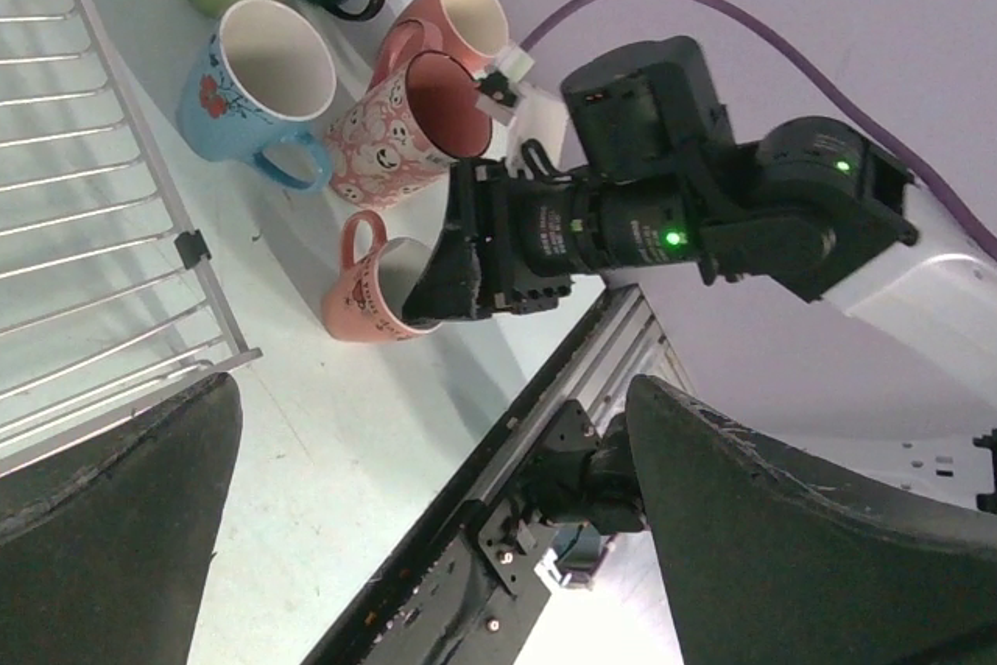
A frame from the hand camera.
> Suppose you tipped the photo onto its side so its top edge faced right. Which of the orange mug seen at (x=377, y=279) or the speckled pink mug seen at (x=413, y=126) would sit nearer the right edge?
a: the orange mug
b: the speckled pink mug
b
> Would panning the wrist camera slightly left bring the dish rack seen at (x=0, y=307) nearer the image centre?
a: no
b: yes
b
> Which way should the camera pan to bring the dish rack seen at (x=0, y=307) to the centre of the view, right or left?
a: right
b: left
b
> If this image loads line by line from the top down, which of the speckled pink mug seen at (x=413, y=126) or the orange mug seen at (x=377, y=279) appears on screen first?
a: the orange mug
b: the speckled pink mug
b
